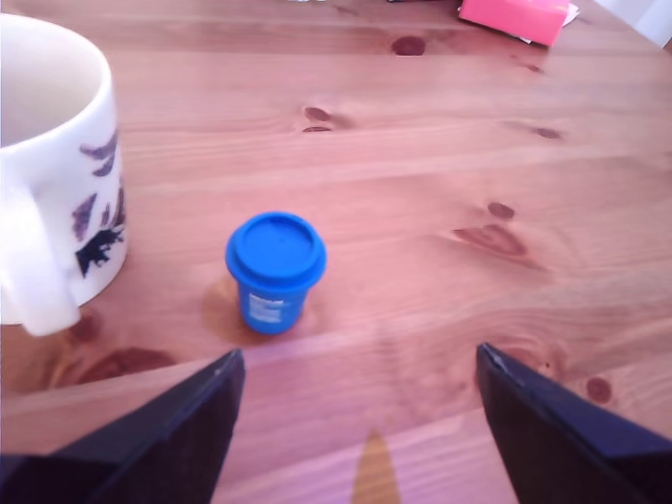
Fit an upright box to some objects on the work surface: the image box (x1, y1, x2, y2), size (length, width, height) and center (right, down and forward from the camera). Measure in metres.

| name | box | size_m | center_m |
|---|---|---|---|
| blue plastic container | [226, 212, 327, 334] | [0.033, 0.032, 0.042] | [-0.024, 0.013, 0.183] |

